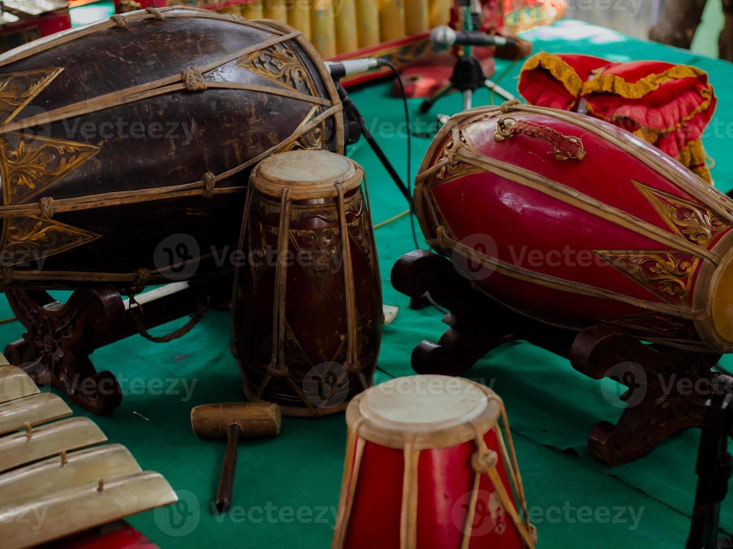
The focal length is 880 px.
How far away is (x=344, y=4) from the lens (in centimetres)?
473

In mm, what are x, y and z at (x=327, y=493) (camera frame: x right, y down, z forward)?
(-91, 509, 2037)

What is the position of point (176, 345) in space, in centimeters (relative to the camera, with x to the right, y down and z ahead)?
(-59, 22, 270)

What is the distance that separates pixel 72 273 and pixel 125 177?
0.28 metres

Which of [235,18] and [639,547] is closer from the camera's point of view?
[639,547]

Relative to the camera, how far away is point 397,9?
16.3 feet

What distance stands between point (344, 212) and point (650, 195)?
722 mm

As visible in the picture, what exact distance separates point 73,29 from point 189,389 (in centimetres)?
101

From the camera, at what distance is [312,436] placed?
225cm

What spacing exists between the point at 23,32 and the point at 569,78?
82.5 inches

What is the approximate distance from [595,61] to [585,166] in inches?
58.3

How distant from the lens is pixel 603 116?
10.3 feet

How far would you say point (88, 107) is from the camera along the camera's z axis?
81.3 inches

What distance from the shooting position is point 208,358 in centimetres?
262

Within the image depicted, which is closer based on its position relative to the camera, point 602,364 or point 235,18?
point 602,364

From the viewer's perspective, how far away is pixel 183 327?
2.44 m

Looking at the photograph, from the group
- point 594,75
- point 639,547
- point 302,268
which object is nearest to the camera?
point 639,547

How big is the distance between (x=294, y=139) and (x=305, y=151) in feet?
0.30

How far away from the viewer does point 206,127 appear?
220 cm

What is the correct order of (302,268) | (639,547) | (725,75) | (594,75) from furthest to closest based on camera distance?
(725,75), (594,75), (302,268), (639,547)

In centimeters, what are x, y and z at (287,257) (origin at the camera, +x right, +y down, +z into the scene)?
(-20, -4, 218)

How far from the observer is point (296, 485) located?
206 cm

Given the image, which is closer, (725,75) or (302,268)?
(302,268)
